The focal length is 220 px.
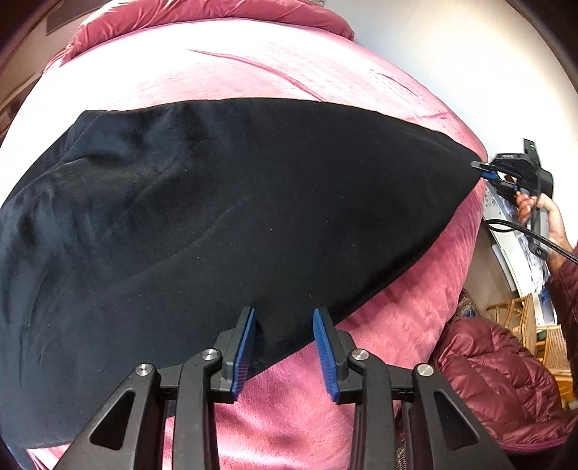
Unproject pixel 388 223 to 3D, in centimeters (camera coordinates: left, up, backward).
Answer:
(-9.0, 2.6, -17.7)

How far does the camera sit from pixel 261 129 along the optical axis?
0.577 ft

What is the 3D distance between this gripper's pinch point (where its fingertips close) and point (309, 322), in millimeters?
19

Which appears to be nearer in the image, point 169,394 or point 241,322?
point 169,394

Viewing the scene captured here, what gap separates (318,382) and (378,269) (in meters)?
0.095

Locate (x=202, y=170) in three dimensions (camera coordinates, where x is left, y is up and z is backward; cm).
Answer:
(6.2, 6.2, -15.1)

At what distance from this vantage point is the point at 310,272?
0.146 m

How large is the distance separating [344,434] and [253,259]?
0.138m

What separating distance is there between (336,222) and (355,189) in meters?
0.041

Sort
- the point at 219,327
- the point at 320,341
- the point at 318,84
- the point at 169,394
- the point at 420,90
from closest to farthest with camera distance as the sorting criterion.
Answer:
the point at 169,394 < the point at 320,341 < the point at 219,327 < the point at 318,84 < the point at 420,90

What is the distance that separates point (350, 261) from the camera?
6.15 inches

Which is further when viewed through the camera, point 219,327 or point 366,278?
point 366,278

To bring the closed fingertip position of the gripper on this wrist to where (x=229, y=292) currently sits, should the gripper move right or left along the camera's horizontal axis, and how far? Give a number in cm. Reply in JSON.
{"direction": "left", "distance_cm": 3.3}

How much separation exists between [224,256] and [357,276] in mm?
93

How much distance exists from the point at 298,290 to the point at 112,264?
12.8cm

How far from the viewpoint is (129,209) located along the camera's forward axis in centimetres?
12.8

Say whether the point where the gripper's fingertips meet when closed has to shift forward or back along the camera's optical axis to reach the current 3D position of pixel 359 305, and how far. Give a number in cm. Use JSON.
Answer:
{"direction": "forward", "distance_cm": 2.6}

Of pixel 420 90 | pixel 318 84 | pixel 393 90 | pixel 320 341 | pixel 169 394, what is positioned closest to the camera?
pixel 169 394

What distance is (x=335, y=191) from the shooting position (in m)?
0.172

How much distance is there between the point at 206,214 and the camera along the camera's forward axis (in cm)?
14.4

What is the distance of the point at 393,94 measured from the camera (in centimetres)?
40.4

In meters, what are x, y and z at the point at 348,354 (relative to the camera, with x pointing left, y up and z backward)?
(-0.025, -0.040, -0.080)

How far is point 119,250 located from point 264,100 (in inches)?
7.56

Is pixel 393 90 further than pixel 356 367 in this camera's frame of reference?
Yes

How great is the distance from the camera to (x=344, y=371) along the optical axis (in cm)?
7.1

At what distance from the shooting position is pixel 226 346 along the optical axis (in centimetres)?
8.4

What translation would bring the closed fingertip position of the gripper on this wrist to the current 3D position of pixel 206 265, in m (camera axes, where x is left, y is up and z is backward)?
(0.048, 0.027, -0.001)
